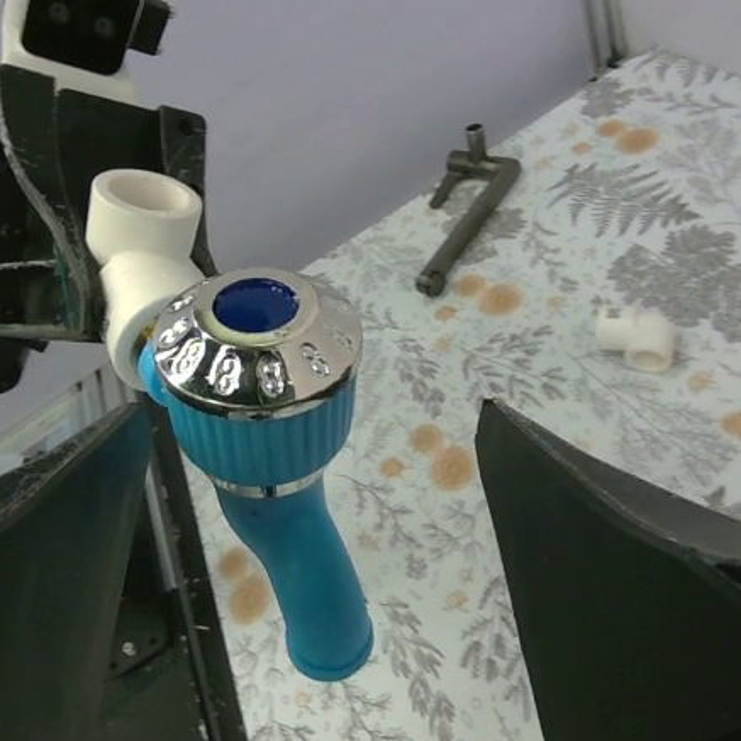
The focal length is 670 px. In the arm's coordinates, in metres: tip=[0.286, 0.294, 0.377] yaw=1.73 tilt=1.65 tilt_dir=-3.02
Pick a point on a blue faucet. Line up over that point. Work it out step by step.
Blue faucet: at (270, 443)
Where the gripper would land: (311, 419)
Error right in the image ~ -0.007 m
Error up in the image ~ -0.009 m
Image right, in the arm's axes = (cos(yaw), sin(yaw)) = (cos(1.73), sin(1.73)) = (-0.159, 0.987)
Image up, in the arm's axes = (-sin(yaw), cos(yaw)) = (-0.987, -0.159)
Move = error right * image right + error up * image up = -0.007 * (-0.159, 0.987) + (-0.009) * (-0.987, -0.159) = (0.010, -0.005) m
Target = tip + move = (0.286, 0.294) + (0.010, -0.005) = (0.296, 0.289) m
Length of the move = sqrt(0.010**2 + (-0.005)**2) = 0.011 m
Lined up before the move (within 0.02 m)? 0.011 < 0.02, so yes
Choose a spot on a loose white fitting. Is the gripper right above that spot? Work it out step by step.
Loose white fitting: at (633, 338)
Where the gripper would land: (311, 419)
Error right in the image ~ 0.132 m
Error up in the image ~ 0.265 m
Image right, in the arm's axes = (cos(yaw), sin(yaw)) = (cos(1.73), sin(1.73)) = (-0.159, 0.987)
Image up, in the arm's axes = (-sin(yaw), cos(yaw)) = (-0.987, -0.159)
Move = error right * image right + error up * image up = 0.132 * (-0.159, 0.987) + 0.265 * (-0.987, -0.159) = (-0.283, 0.088) m
Target = tip + move = (0.286, 0.294) + (-0.283, 0.088) = (0.003, 0.382) m
Length of the move = sqrt((-0.283)**2 + 0.088**2) = 0.296 m
Lined up (within 0.02 m)? 0.296 >= 0.02, so no
